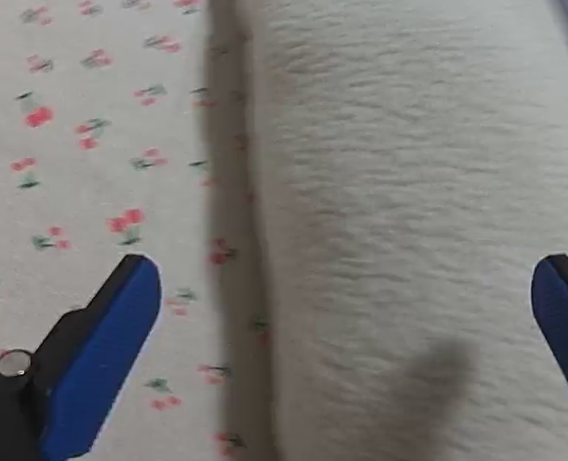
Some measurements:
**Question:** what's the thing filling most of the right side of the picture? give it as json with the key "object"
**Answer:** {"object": "fluffy off-white fabric"}

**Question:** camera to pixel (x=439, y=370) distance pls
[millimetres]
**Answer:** Estimated at 135 millimeters.

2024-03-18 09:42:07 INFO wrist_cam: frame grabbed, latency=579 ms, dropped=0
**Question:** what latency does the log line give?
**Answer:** 579 ms

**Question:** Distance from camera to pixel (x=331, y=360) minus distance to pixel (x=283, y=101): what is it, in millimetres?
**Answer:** Something like -32 millimeters.

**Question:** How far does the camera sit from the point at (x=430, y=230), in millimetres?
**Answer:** 148 millimeters from the camera.

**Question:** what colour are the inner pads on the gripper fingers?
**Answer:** dark blue

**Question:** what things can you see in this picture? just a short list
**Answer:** patterned fabric, fluffy white fabric, gripper fingers

